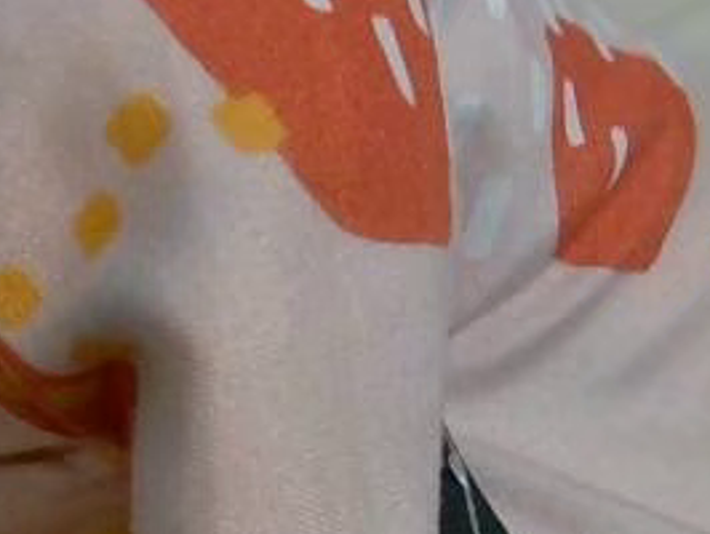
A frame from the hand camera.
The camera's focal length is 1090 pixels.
The camera's distance to point (x=519, y=209) comes out to thirteen centimetres.
The distance of point (x=340, y=348) from point (x=519, y=209) is about six centimetres.
The offset in depth of point (x=673, y=110) relative to point (x=4, y=166) is seven centimetres.
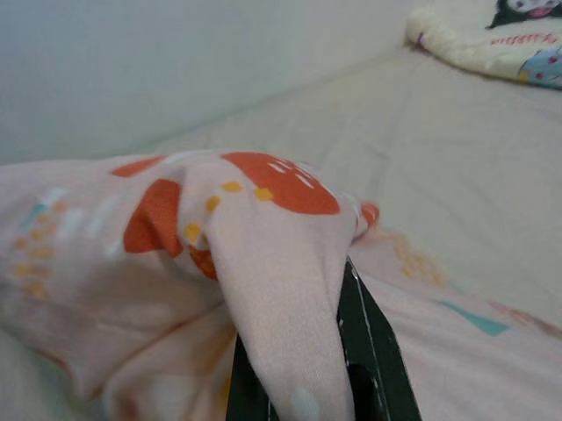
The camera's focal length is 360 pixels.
The camera's distance to point (x=510, y=23) comes out to eighty-seven centimetres.
The distance of point (x=264, y=274) from point (x=386, y=140) is about sixty-seven centimetres.
The offset in depth of point (x=386, y=140) relative to point (x=264, y=274) is sixty-two centimetres.
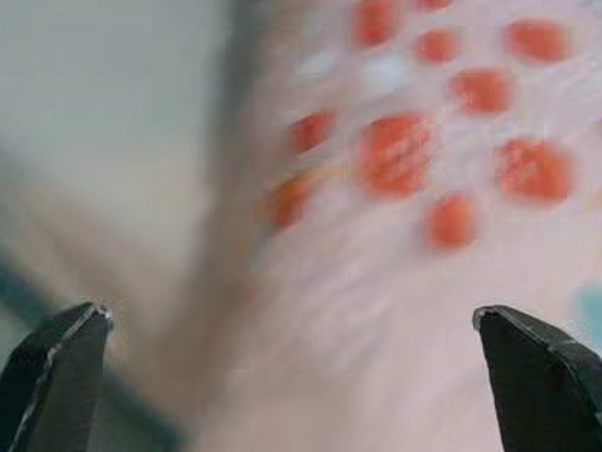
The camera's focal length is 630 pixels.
The camera's distance to point (x=348, y=173) comes out to twenty-seven centimetres.
The distance of point (x=348, y=173) from point (x=520, y=434) is about eighteen centimetres.
The offset in depth of point (x=270, y=379) relative to point (x=520, y=434) is fourteen centimetres.
